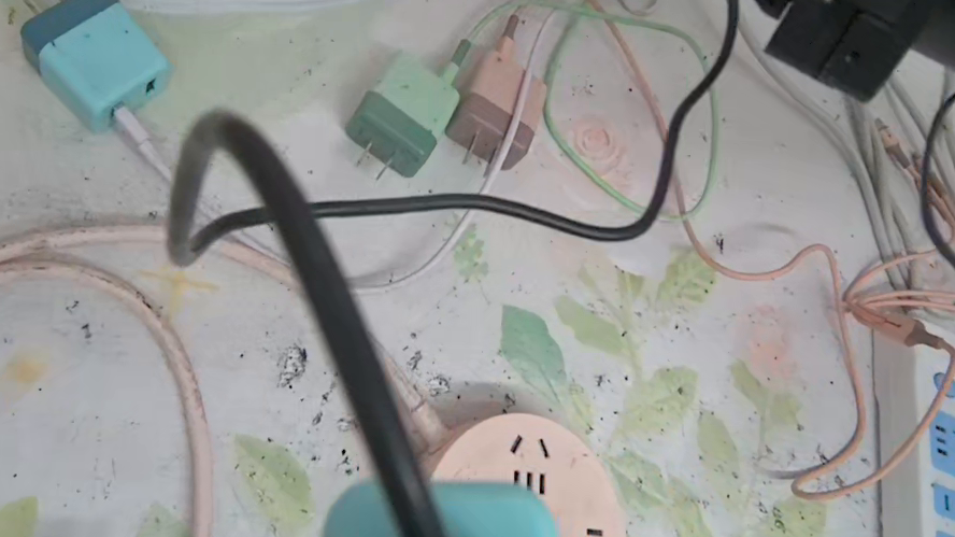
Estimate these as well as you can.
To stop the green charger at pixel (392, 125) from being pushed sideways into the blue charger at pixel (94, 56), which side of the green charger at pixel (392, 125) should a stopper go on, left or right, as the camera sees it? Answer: left
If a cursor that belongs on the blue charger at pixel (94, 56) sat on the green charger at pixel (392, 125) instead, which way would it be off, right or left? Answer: right
